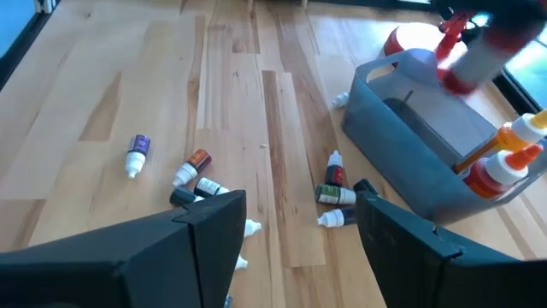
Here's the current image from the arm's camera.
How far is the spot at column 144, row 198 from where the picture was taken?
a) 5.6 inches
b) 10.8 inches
b
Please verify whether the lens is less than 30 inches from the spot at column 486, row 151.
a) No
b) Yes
b
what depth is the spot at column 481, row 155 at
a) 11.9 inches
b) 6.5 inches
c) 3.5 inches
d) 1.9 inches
a
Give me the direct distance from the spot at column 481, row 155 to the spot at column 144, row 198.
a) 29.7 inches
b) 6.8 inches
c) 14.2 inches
c
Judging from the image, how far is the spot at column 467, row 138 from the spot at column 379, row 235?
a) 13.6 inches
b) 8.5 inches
a
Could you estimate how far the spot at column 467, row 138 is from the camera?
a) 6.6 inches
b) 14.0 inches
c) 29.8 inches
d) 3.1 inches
b
